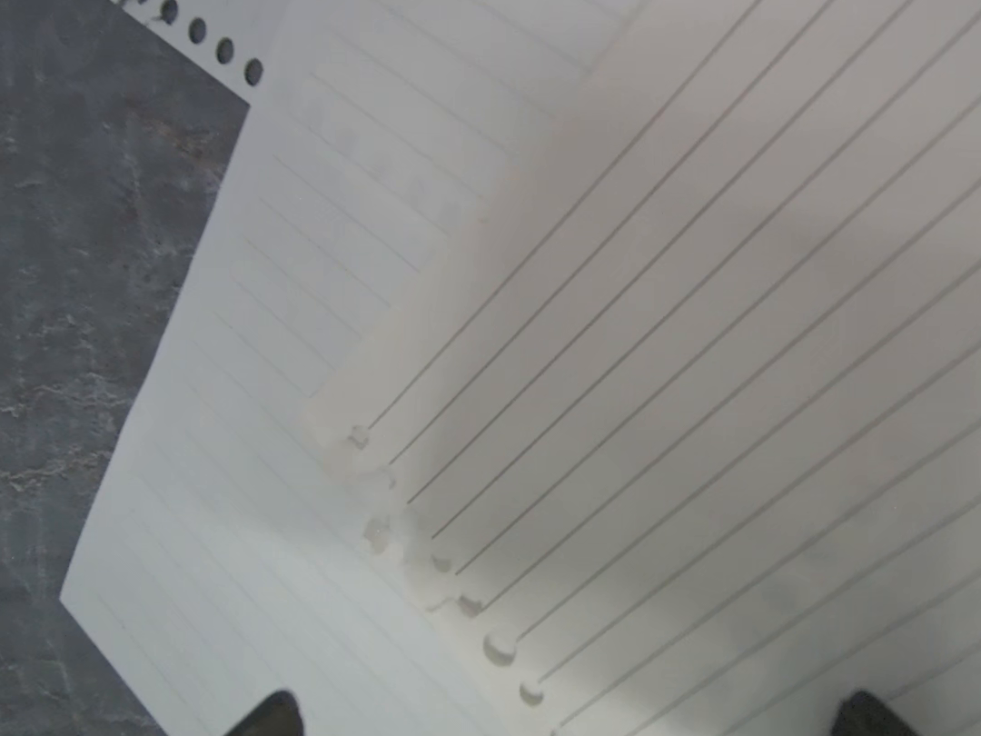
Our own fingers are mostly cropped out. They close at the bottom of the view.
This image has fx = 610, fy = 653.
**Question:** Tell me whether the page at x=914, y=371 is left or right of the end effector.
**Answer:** Right.

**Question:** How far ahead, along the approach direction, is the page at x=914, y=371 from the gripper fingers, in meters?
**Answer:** Around 0.017 m.

